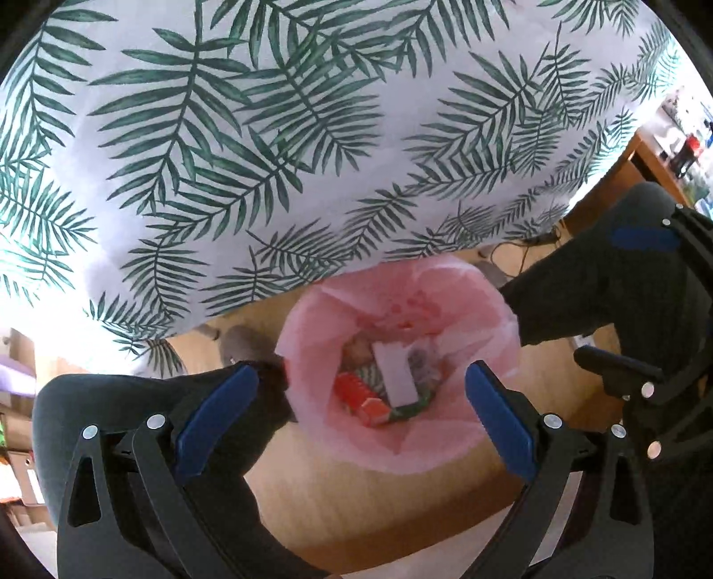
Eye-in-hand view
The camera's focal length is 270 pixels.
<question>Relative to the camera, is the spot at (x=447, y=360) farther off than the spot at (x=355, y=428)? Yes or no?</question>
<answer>Yes</answer>
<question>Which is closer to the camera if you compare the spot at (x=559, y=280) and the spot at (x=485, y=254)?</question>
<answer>The spot at (x=559, y=280)</answer>
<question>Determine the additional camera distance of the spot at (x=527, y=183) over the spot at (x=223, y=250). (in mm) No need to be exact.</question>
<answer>About 45 mm</answer>
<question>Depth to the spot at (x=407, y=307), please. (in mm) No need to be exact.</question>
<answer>About 525 mm</answer>
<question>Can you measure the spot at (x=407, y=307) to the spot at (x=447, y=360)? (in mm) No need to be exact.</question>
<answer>About 129 mm</answer>
